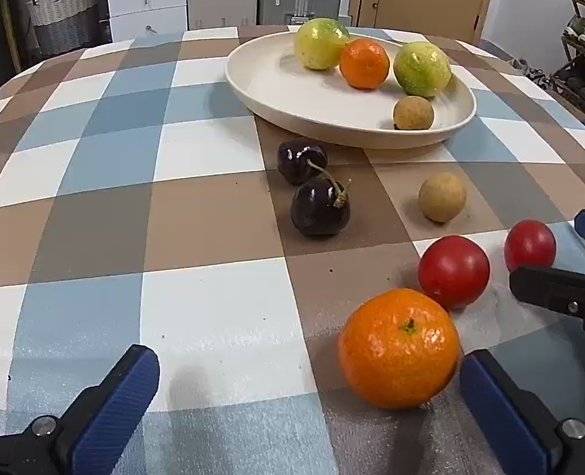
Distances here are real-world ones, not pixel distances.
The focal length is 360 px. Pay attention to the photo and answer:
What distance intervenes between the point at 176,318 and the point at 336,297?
84 millimetres

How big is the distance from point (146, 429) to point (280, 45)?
1.301 feet

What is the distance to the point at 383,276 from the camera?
200mm

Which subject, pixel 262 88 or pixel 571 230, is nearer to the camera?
pixel 571 230

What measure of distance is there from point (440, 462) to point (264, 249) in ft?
0.481

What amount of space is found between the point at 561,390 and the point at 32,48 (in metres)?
2.675

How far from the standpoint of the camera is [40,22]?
136.6 cm

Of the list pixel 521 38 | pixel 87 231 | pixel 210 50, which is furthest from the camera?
pixel 521 38

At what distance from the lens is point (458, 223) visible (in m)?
0.234

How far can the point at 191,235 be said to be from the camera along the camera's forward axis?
212 millimetres

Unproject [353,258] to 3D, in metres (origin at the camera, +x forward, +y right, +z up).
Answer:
(0.208, 0.035, -0.012)

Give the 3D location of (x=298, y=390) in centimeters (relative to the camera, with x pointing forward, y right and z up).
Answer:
(15.4, 0.2, -6.9)

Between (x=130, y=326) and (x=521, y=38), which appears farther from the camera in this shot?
(x=521, y=38)

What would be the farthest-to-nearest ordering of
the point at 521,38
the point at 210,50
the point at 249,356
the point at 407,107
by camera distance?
the point at 521,38
the point at 210,50
the point at 407,107
the point at 249,356

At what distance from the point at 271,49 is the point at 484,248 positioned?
0.309 metres

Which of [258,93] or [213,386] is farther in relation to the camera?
[258,93]

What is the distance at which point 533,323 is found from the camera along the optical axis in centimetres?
17.9

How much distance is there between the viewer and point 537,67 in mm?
1994

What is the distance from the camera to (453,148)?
29.9cm

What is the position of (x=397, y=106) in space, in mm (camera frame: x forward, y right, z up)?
(283, 87, 111)

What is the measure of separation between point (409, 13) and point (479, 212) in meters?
2.751

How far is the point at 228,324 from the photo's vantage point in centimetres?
17.5

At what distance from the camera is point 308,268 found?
7.93 inches
